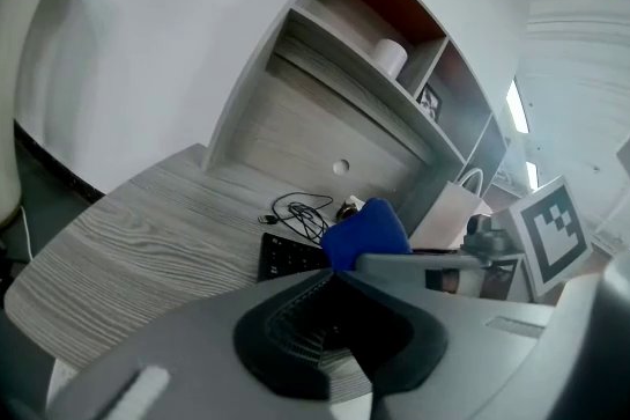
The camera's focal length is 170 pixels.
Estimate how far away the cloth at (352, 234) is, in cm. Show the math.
Real span ~ 8.6 cm
Edge pixels: (320, 244), (400, 221)
Span in pixels = sqrt((400 - 320)**2 + (244 - 221)**2) = 83 px
Distance from the camera = focal length * real span / span in pixels = 170 * 8.6 / 83 = 17.6 cm
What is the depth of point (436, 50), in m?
0.32
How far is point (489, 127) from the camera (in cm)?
50.9
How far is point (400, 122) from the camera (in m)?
0.49
